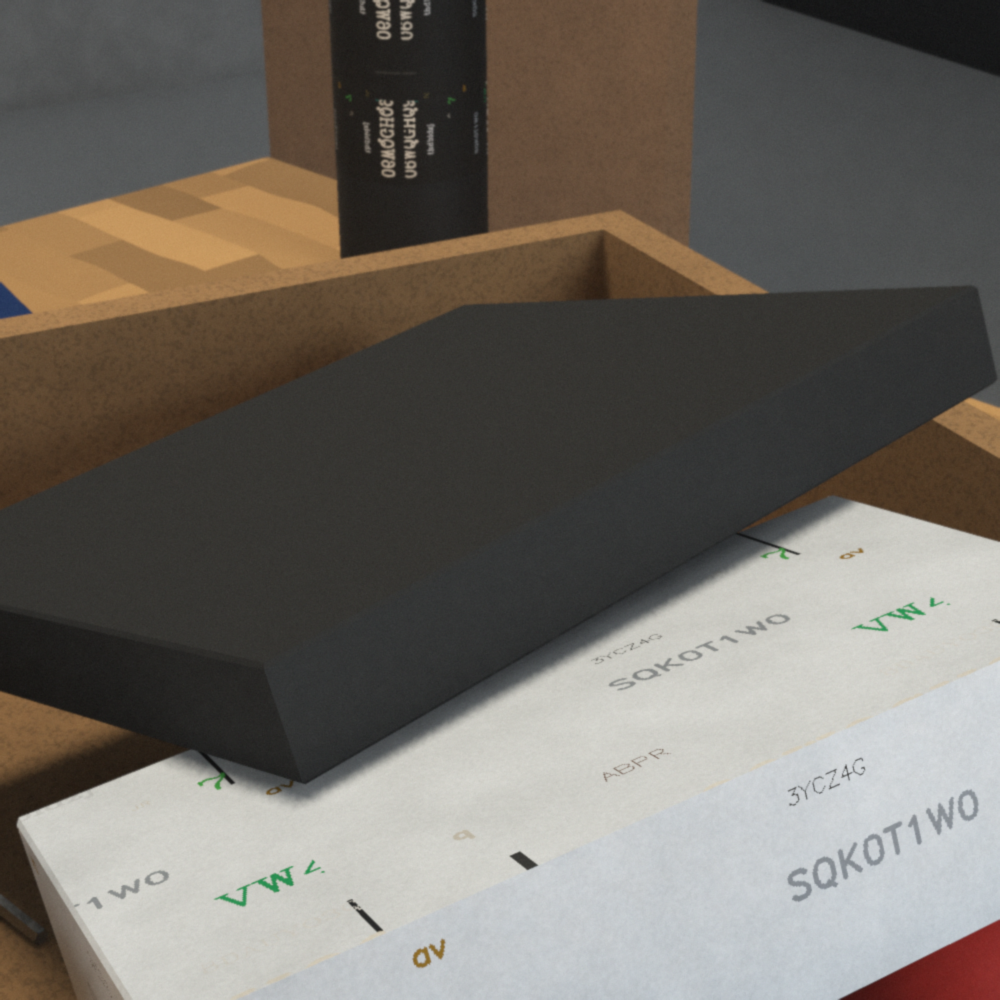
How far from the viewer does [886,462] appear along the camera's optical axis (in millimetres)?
514

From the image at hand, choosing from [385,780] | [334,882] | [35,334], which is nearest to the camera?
[334,882]

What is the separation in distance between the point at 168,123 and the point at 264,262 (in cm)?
326.9

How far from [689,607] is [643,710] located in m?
0.043

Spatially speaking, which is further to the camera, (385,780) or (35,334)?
(35,334)

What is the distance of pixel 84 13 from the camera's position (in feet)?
13.320

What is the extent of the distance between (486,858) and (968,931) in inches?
3.15

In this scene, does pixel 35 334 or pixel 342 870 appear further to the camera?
pixel 35 334

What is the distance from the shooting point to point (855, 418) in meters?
0.403

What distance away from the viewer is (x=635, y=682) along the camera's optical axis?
335mm

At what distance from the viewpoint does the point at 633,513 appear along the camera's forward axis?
36.8 cm

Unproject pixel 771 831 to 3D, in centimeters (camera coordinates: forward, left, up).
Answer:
(29.5, -3.9, -4.8)

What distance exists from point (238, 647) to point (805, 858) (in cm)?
9.9

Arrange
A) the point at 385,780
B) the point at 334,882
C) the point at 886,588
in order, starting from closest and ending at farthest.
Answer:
1. the point at 334,882
2. the point at 385,780
3. the point at 886,588

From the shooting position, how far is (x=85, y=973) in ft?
1.047

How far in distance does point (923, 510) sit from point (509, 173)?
153.0 cm

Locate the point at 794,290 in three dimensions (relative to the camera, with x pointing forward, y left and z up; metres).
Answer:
(3.124, -0.453, 0.322)

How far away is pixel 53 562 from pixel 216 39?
395.8 cm

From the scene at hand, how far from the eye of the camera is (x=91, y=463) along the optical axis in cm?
57.2

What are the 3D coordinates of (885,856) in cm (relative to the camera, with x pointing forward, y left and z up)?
(30.4, -5.8, -5.3)

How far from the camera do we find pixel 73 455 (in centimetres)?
56.9

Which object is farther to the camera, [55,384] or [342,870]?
[55,384]

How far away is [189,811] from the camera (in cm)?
33.0
